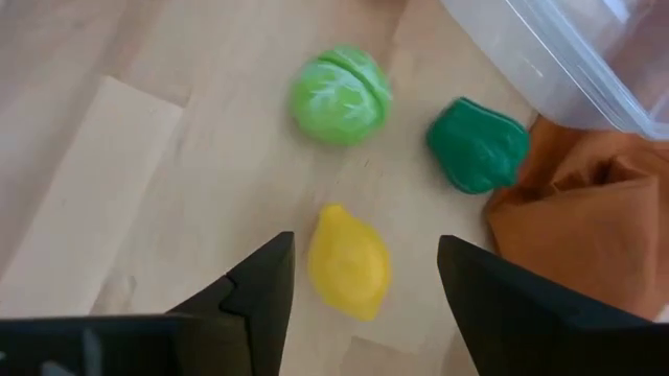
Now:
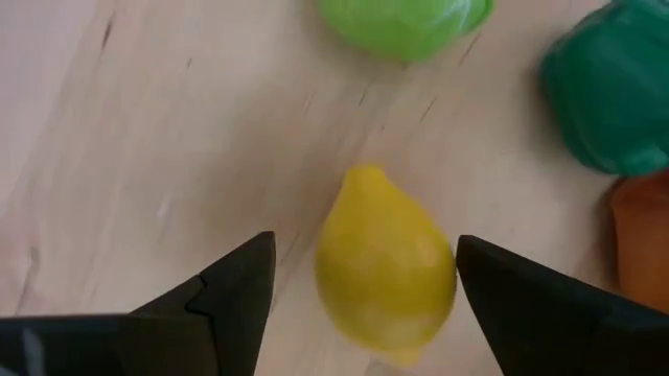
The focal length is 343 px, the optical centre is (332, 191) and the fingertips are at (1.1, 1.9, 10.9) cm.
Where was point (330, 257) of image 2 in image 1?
[317, 261]
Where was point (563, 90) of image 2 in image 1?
[437, 151]
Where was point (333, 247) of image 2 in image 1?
[318, 255]
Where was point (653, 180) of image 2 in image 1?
[504, 197]
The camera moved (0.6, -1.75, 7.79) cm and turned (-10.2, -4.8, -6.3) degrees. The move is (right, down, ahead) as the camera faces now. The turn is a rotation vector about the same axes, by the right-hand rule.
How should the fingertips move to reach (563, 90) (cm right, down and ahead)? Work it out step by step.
Match in image 1: (437, 151)
Lens distortion: small
Without the rotation = (437, 151) rotated by (10.2, 4.8, 6.3) degrees = (481, 99)
Disparity in x = 481 - 563 = -82 px
Pixels from centre = 481 - 332 = 149 px
Depth = (focal length × move right - pixels from centre × move ahead) / disparity = (343 × 0.6 - 149 × 7.79) / (-82) = (205.8 - 1160.71) / (-82) = -954.91 / (-82) = 11.6 cm
Right of the camera = (x - centre x) × depth / focal length = (563 - 332) × 11.6 / 343 = 7.8 cm
Down from the camera = (y - centre y) × depth / focal length = (90 - 191) × 11.6 / 343 = -3.4 cm
From the fingertips = (right, down, depth) - fingertips = (7.8, -3.4, 11.6) - (1.1, 1.9, 10.9) = (6.7, -5.3, 0.7) cm
Between the fingers? no
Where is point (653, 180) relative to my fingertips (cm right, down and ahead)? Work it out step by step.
Match in image 1: (504, 197)
Lens distortion: small
Without the rotation = (504, 197) rotated by (10.2, 4.8, 6.3) degrees = (545, 156)
Disparity in x = 545 - 653 = -108 px
Pixels from centre = 545 - 332 = 213 px
Depth = (focal length × move right - pixels from centre × move ahead) / disparity = (343 × 0.6 - 213 × 7.79) / (-108) = (205.8 - 1659.27) / (-108) = -1453.47 / (-108) = 13.5 cm
Right of the camera ≈ 12.8 cm
Down from the camera ≈ -0.5 cm
From the fingertips = (right, down, depth) - fingertips = (12.8, -0.5, 13.5) - (1.1, 1.9, 10.9) = (11.7, -2.4, 2.6) cm
Between the fingers? no
